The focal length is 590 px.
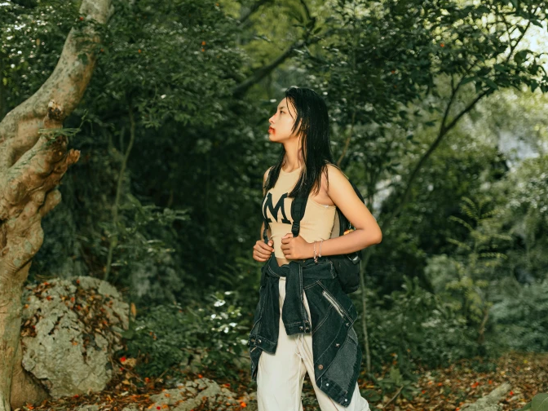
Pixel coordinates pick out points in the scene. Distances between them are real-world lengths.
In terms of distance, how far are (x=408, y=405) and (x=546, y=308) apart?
6578 millimetres

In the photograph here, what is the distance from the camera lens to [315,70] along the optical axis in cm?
589

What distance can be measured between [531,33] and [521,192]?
274 cm

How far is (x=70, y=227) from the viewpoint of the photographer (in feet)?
22.6

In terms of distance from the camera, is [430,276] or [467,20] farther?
[430,276]

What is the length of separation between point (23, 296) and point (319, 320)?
315 centimetres

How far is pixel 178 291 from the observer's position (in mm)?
8026

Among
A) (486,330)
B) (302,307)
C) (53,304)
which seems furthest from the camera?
(486,330)

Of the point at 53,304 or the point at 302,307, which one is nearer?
the point at 302,307

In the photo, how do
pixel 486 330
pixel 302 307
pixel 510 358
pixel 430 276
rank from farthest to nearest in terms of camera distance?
pixel 430 276, pixel 486 330, pixel 510 358, pixel 302 307

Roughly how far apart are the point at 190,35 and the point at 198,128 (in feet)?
10.6

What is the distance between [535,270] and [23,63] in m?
9.99

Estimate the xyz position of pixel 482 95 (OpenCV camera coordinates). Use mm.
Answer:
(1938, -1028, 5480)

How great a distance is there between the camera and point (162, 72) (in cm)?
542

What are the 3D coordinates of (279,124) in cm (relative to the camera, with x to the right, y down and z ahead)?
(3, -42, 304)

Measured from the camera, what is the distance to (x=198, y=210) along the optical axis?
9.42m

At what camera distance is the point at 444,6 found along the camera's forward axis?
5020 millimetres

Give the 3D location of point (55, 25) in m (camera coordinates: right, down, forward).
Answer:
(-1.96, -1.62, 5.31)

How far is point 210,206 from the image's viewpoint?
9369 mm

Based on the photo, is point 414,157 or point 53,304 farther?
point 414,157

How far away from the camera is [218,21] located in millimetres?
5673

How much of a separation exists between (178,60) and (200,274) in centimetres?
446

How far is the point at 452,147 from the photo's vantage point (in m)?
11.0
